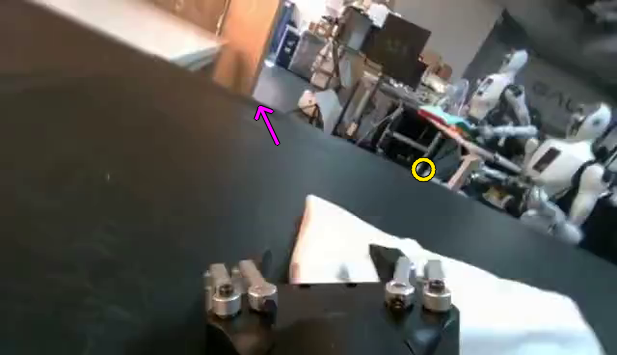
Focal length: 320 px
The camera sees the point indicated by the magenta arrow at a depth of 0.559 m.
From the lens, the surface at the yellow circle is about 2.504 m away.
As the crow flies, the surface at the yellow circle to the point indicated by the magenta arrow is 2.191 m.
